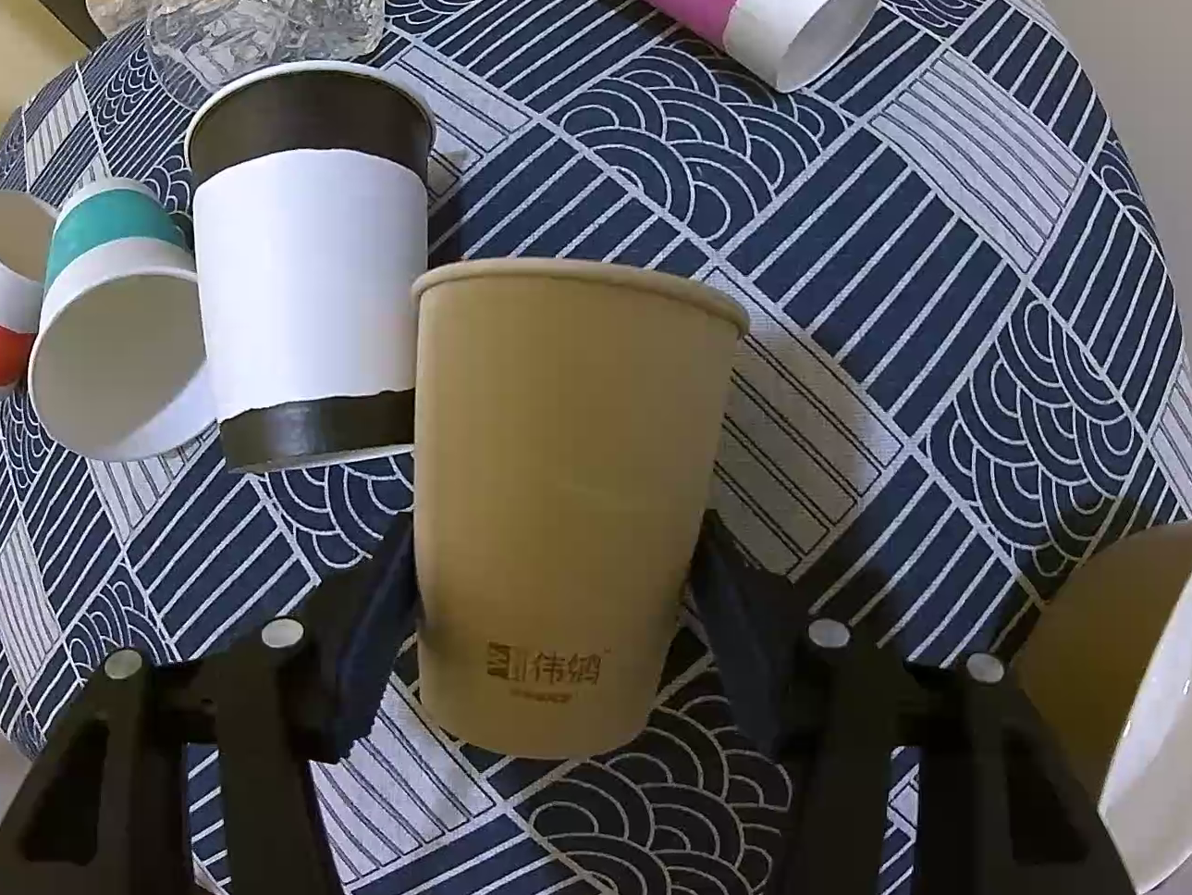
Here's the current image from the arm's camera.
- Look at the teal-banded cup at <118, 374>. Is the plain brown cup at <570, 394> closer to the camera than that, or farther?
[A] closer
[B] farther
- [A] closer
- Move the teal-banded cup at <118, 374>, not the camera: which way, horizontally, gets it centred in the image?
[A] left
[B] right
- [B] right
- Direction check: does moving the teal-banded cup at <118, 374> to the plain brown cup at <570, 394> mean going left or right in the image?
[A] right
[B] left
- [A] right
- Is the plain brown cup at <570, 394> narrow enough to fit between fingers with a 76 millimeters opening?
[A] Yes
[B] No
- [A] Yes
